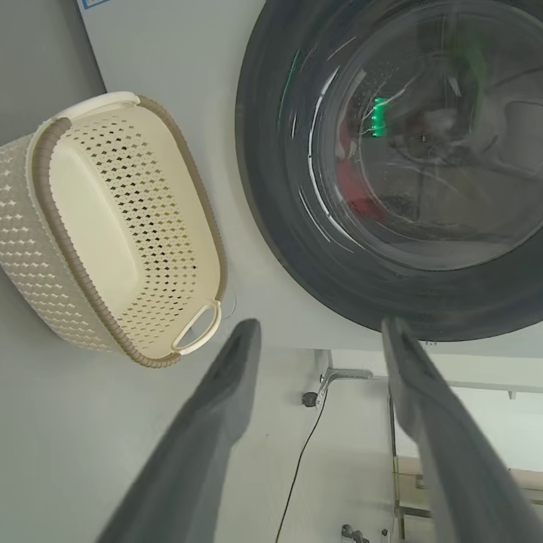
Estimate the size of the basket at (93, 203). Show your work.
True size ≈ 27.0 cm
Endpoints: (46, 122), (180, 355)
Apparent size = √((180 − 46)² + (355 − 122)²) = 269 px
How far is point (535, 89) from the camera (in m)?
0.367
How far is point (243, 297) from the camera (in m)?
0.545
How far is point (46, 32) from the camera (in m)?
0.420
